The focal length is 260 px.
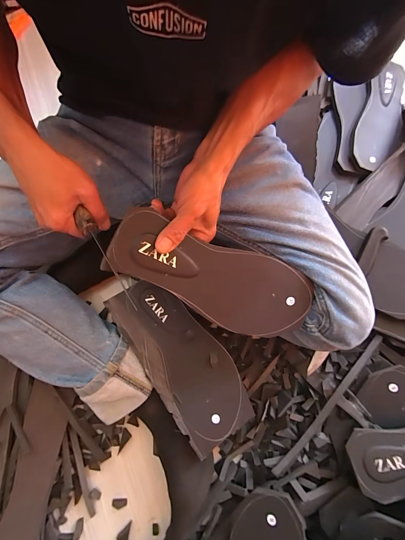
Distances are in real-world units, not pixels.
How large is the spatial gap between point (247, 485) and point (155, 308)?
29.6 centimetres

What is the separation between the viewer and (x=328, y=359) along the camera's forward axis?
411mm

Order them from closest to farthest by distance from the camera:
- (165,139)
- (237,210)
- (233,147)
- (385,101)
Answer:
(233,147) < (165,139) < (237,210) < (385,101)

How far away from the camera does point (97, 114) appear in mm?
348

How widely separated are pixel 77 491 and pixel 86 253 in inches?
15.06

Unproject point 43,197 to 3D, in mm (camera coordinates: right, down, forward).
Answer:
(-164, -75, 266)

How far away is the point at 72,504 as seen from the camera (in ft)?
1.314

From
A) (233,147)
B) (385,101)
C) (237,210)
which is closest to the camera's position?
(233,147)

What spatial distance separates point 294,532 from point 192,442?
0.163 m

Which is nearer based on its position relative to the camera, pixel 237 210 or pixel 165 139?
pixel 165 139

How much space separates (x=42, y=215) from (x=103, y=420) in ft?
0.987

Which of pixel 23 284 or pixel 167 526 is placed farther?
pixel 167 526

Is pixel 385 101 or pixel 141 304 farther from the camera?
pixel 385 101

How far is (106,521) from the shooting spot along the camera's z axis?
1.307ft

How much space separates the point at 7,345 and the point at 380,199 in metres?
0.620

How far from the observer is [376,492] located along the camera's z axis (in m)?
0.332

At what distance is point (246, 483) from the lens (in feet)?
1.270

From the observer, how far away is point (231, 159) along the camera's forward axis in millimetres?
299

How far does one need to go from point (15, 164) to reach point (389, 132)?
61.6 centimetres

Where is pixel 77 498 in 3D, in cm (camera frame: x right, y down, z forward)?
(-19.4, 35.4, 40.1)

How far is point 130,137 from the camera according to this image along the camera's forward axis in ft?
1.137

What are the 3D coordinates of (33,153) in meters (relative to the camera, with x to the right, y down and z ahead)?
(-0.167, -0.115, 0.257)

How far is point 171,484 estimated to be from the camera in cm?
36.4
